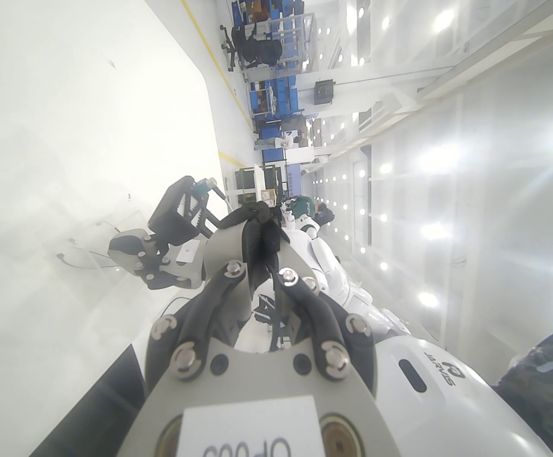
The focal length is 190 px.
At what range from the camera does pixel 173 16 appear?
190.1 cm

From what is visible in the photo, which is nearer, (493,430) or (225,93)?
(493,430)

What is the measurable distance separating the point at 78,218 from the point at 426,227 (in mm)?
5358

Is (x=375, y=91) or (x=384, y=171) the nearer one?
(x=375, y=91)

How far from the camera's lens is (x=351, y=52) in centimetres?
480.6

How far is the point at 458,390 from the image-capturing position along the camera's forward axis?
1.174ft

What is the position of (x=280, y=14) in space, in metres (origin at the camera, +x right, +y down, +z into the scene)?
(0.321, -4.629, 4.212)

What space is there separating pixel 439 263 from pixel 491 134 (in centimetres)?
236.8

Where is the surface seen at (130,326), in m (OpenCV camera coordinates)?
(-0.205, 0.151, 0.292)

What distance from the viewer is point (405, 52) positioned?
13.228ft

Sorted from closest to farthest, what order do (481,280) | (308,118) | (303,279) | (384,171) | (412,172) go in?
(303,279) → (481,280) → (412,172) → (384,171) → (308,118)

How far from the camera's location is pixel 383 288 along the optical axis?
5330 mm

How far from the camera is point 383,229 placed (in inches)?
208.79

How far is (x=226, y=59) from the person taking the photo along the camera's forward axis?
3.605 meters

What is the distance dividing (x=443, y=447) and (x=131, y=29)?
894 mm

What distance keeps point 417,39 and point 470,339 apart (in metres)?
5.788

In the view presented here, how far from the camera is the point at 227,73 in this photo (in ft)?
11.723
